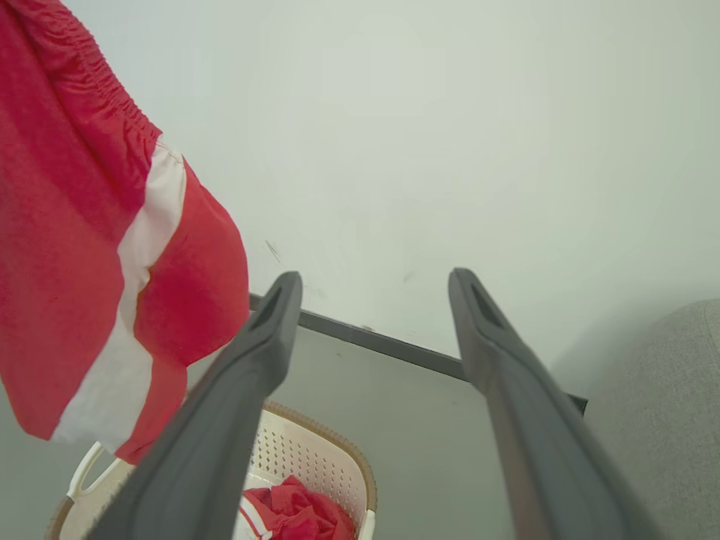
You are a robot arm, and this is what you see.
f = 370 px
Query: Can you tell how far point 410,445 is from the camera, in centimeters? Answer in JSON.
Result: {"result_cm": 57.4}
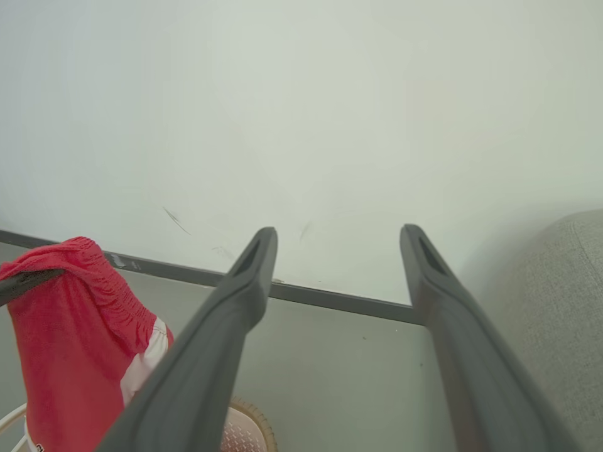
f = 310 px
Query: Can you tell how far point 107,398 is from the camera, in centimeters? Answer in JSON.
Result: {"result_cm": 27.7}
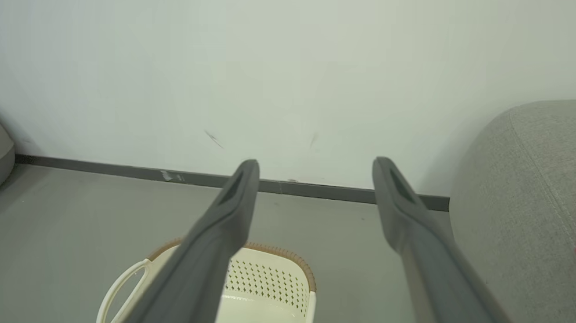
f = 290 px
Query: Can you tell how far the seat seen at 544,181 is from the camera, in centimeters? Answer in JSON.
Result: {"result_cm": 28.1}
